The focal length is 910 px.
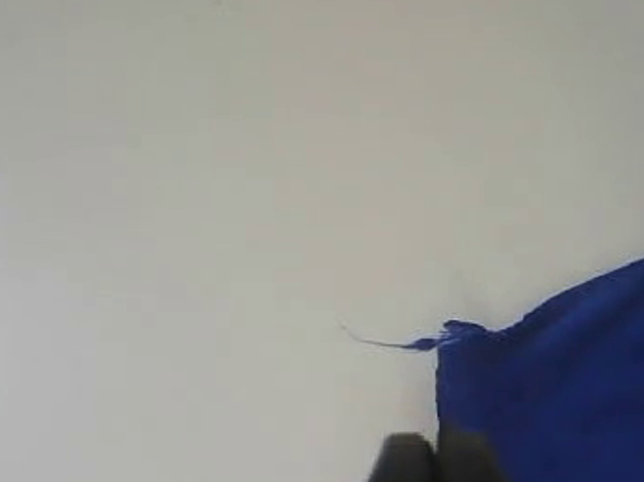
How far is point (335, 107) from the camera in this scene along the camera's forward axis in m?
0.404

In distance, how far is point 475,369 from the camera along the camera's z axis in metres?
0.338

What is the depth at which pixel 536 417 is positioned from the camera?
1.076 ft

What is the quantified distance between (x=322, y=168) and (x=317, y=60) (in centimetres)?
5.5

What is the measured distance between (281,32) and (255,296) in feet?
0.419

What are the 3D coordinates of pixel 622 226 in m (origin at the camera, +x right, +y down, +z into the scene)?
(0.122, -0.006, 0.363)

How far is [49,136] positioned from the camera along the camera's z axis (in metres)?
0.420

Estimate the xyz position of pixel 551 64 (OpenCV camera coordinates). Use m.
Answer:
(0.101, -0.078, 0.398)

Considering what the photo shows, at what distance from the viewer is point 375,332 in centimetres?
35.9

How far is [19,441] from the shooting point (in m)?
0.367

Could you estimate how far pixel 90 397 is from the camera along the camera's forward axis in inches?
14.55

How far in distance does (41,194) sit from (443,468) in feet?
1.110

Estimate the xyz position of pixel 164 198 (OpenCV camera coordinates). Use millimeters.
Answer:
(-66, -18, 398)

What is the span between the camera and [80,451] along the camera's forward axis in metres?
0.361

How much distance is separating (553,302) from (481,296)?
1.15 inches

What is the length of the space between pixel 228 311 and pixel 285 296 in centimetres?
2.4

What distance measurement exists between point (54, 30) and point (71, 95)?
0.037 m

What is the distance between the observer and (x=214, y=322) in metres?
0.371
